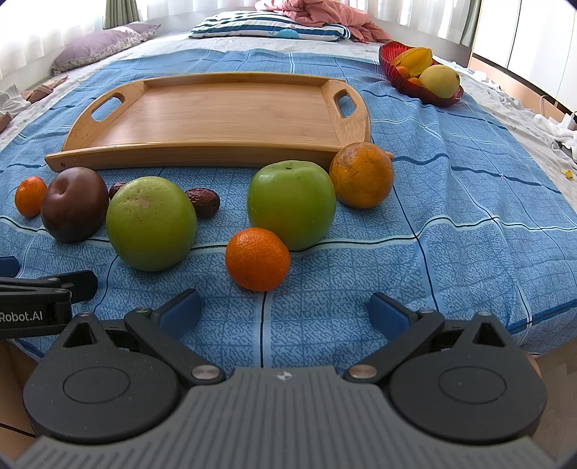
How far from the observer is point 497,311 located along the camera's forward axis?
0.139 metres

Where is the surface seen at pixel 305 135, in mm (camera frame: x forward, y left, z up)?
(280, -21, 101)

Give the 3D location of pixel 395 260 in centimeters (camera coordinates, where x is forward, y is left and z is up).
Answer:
(17.2, -7.5, -2.1)

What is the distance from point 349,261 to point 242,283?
2.73 inches

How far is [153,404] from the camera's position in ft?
0.136

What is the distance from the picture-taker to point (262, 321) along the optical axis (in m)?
0.140

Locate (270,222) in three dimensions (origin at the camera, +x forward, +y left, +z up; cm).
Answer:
(15.6, 0.9, 0.4)

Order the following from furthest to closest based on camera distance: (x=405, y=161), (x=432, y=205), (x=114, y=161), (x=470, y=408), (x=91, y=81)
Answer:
(x=91, y=81) → (x=405, y=161) → (x=114, y=161) → (x=432, y=205) → (x=470, y=408)

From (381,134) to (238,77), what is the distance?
0.829 feet

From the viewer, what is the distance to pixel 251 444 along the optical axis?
0.036 meters

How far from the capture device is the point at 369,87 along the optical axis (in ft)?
1.427

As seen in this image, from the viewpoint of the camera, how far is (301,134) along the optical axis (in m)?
0.281

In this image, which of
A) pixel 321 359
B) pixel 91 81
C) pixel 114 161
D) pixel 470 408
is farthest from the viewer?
pixel 91 81

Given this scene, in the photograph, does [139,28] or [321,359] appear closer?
[321,359]

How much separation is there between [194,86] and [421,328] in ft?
1.494

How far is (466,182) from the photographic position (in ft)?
0.845

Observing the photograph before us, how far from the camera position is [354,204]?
20.0cm

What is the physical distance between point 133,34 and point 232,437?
5.715 feet

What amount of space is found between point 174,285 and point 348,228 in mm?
125

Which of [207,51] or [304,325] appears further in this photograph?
[207,51]

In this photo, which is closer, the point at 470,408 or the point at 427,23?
the point at 470,408

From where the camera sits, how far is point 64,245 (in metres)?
0.161

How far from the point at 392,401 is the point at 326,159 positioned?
0.695ft
